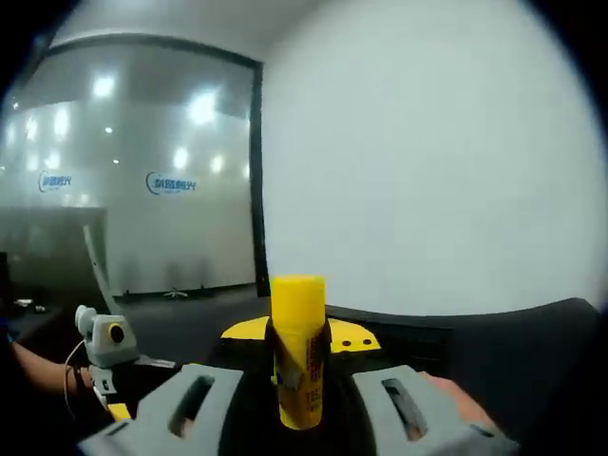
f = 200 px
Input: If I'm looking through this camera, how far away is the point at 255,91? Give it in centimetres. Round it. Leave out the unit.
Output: 108
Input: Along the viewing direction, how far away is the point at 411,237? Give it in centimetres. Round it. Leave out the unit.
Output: 48
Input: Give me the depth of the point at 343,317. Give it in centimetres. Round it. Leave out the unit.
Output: 53
